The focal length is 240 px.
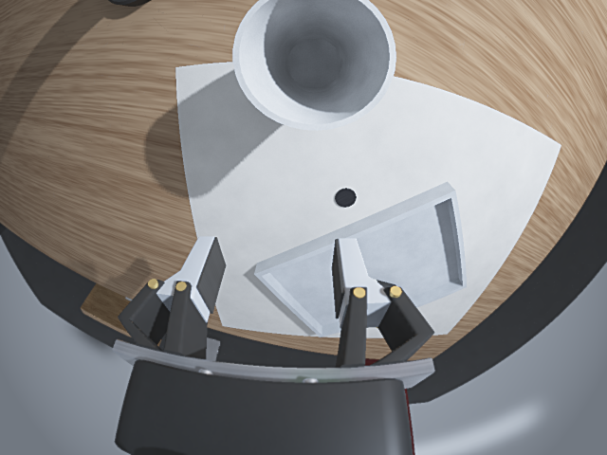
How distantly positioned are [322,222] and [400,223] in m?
0.090

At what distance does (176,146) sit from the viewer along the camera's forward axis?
0.223 meters

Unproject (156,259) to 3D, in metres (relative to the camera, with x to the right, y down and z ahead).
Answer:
(-0.224, 0.049, 0.325)

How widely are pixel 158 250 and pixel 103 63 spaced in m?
0.263

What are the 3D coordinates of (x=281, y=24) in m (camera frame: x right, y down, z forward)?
(-0.013, -0.116, 0.106)

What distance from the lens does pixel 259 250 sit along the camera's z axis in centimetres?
30.1

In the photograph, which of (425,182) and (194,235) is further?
(194,235)

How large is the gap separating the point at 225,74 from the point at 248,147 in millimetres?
75

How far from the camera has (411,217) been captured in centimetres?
25.9

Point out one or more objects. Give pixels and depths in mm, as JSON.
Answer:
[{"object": "tray", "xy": [387, 254], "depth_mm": 293}, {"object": "cup", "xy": [314, 61], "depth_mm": 171}, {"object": "coin", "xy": [345, 197], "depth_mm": 250}]

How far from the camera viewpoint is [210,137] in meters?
0.218

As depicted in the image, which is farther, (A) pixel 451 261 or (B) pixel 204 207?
(A) pixel 451 261

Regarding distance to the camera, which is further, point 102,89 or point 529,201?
point 529,201

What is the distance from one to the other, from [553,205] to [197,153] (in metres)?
0.494

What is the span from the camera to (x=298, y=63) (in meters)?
0.172

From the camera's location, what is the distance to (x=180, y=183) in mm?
249

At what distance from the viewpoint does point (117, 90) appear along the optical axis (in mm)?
181

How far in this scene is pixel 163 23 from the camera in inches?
5.71
